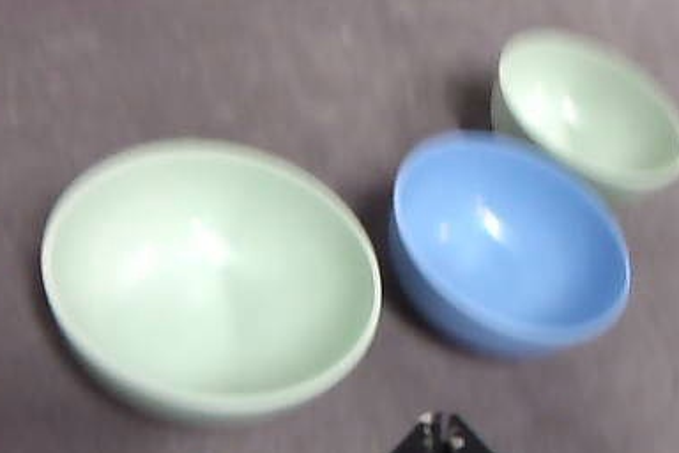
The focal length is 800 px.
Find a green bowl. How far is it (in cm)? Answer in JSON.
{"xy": [211, 275], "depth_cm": 38.5}
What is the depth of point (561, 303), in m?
0.443
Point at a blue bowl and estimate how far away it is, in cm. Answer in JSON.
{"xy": [510, 239], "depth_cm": 47.7}
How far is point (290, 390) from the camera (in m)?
0.310
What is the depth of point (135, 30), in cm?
47.8
